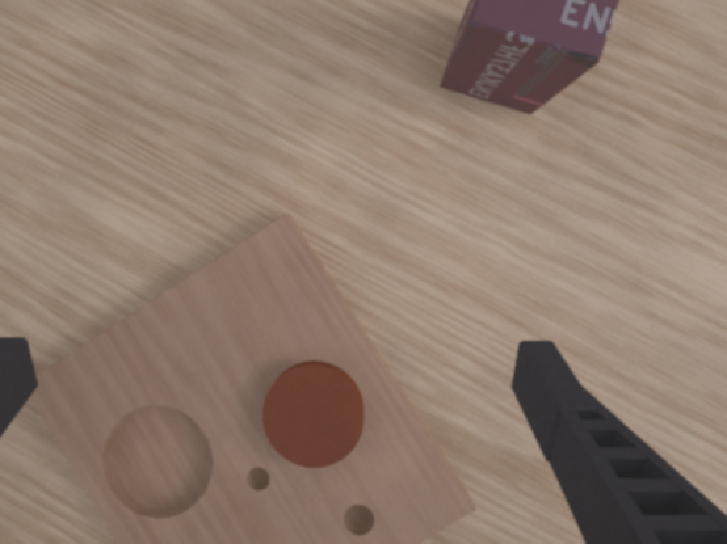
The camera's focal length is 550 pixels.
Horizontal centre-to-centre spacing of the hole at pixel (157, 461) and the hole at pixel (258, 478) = 3.6cm
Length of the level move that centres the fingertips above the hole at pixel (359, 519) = 6.9cm
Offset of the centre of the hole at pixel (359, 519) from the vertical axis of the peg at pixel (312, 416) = 4.0cm
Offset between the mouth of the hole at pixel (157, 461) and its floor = 0.6cm
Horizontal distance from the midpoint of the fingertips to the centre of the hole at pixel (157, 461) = 7.2cm
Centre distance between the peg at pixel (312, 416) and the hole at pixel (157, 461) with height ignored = 5.8cm
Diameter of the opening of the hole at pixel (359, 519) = 1.0cm
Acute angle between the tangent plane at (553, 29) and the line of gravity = 90°
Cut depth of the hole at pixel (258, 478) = 0.4cm
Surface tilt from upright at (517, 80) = 0°
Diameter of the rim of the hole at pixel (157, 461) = 3.9cm
